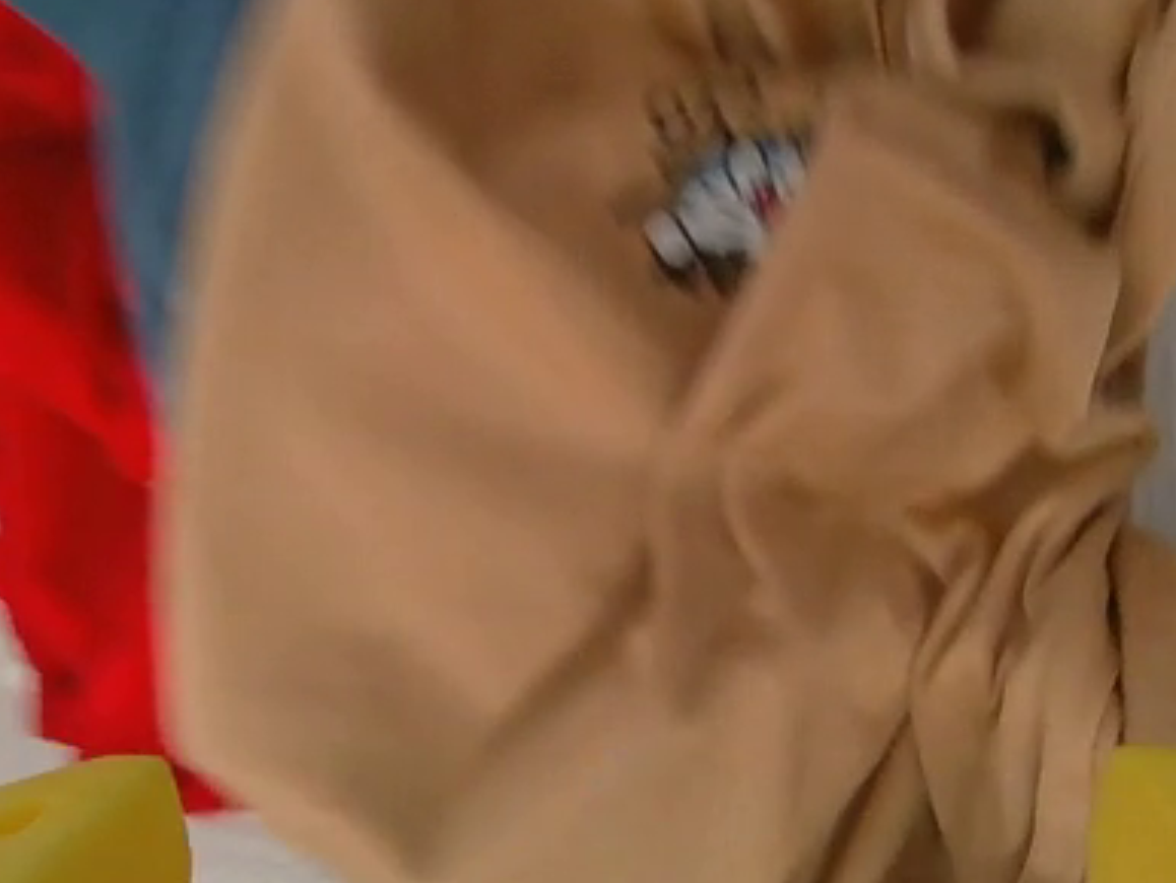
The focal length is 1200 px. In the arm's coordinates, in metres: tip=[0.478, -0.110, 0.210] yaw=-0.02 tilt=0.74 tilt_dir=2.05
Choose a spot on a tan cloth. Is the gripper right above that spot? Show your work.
Tan cloth: at (693, 634)
Spot straight below the gripper: (888, 698)
Offset right in the picture ~ -0.025 m
Offset up in the picture ~ 0.009 m
Picture right, in the arm's axes = (cos(yaw), sin(yaw)) = (cos(-0.02), sin(-0.02)) = (1.000, -0.020)
Picture up, in the arm's axes = (-sin(yaw), cos(yaw)) = (0.020, 1.000)
Move = offset right * picture right + offset up * picture up = -0.025 * (1.000, -0.020) + 0.009 * (0.020, 1.000) = (-0.025, 0.009) m
New position = tip + move = (0.478, -0.110) + (-0.025, 0.009) = (0.453, -0.101) m
Distance to move = sqrt((-0.025)**2 + 0.009**2) = 0.027 m
Lined up (within 0.02 m)? 0.027 >= 0.02, so no
